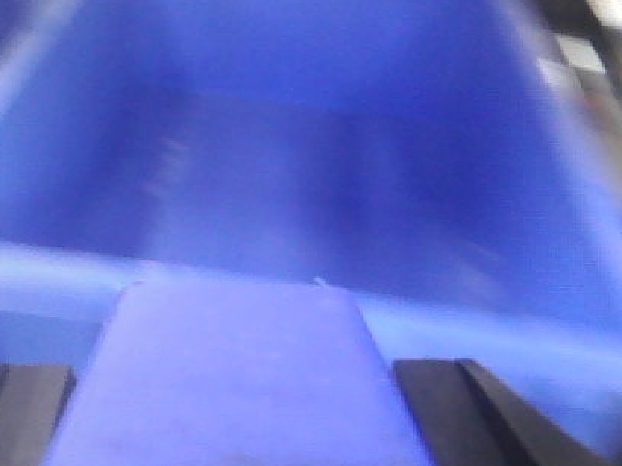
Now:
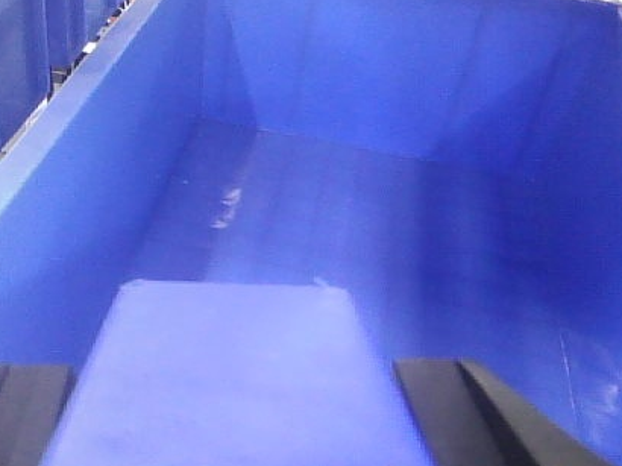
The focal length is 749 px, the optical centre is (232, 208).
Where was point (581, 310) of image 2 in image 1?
[466, 223]
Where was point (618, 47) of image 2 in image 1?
[488, 1]
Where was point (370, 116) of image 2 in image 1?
[288, 75]
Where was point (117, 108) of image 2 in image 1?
[59, 71]
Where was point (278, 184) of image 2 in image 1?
[209, 139]
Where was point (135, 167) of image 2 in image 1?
[80, 125]
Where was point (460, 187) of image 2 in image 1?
[369, 133]
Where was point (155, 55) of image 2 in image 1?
[90, 26]
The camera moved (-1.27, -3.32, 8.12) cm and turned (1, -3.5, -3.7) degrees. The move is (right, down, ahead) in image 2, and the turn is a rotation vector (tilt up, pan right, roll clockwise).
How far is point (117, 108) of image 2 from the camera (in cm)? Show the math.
Same point in image 1: (59, 71)
Lens distortion: small
Corrected for the turn = (59, 71) rotated by (-1, 3.5, 3.7) degrees = (116, 77)
Parallax in y = 77 - 108 = -31 px
Pixels from centre = 77 - 208 = -131 px
Depth = (focal length * move down - pixels from centre * move ahead) / parallax = (749 * (-3.32) - (-131) * 8.12) / (-31) = (-2486.68 - (-1063.72)) / (-31) = -1422.96 / (-31) = 45.9 cm
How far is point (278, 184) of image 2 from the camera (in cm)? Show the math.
Same point in image 1: (209, 139)
Lens distortion: small
Corrected for the turn = (209, 139) rotated by (-1, 3.5, 3.7) degrees = (259, 152)
Parallax in y = 152 - 184 = -32 px
Pixels from centre = 152 - 208 = -56 px
Depth = (focal length * move down - pixels from centre * move ahead) / parallax = (749 * (-3.32) - (-56) * 8.12) / (-32) = (-2486.68 - (-454.72)) / (-32) = -2031.96 / (-32) = 63.5 cm
